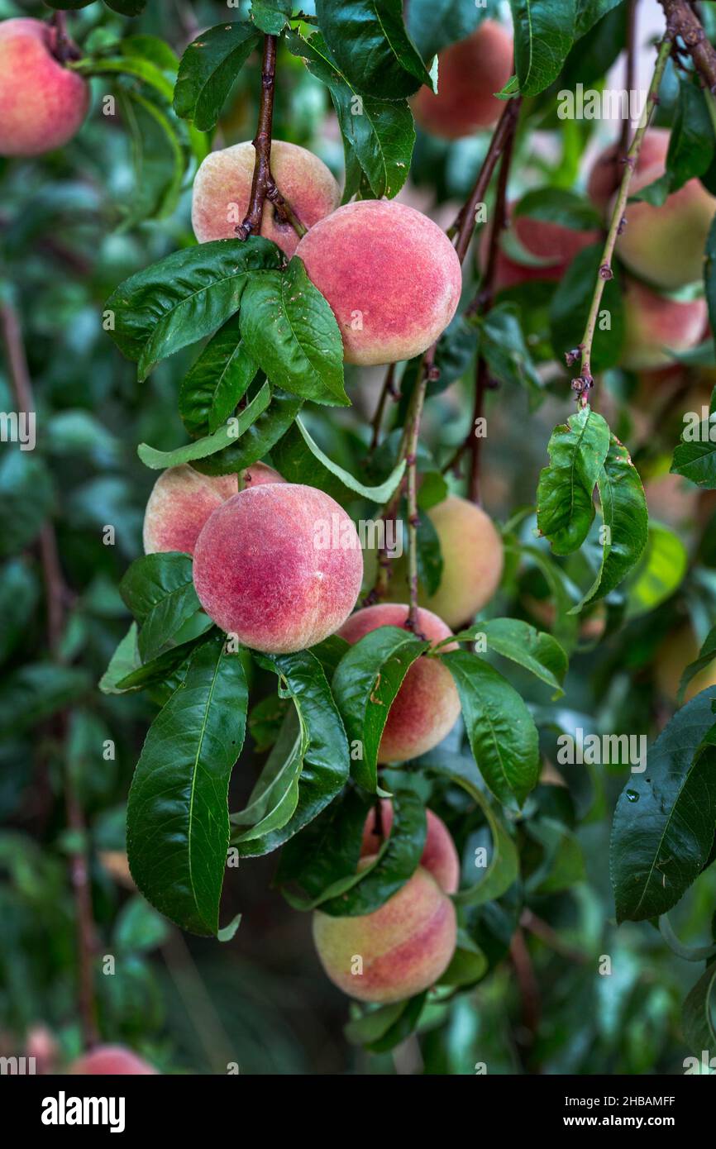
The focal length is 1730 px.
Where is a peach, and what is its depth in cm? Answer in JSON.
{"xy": [279, 566], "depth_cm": 69.7}
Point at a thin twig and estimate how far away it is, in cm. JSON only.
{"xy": [615, 230], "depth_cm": 73.4}
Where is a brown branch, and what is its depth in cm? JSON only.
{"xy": [261, 141], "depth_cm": 71.8}
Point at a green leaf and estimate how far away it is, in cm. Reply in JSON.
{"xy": [188, 792], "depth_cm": 70.5}
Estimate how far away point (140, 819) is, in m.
0.70
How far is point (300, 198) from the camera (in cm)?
75.1
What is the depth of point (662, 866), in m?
0.72
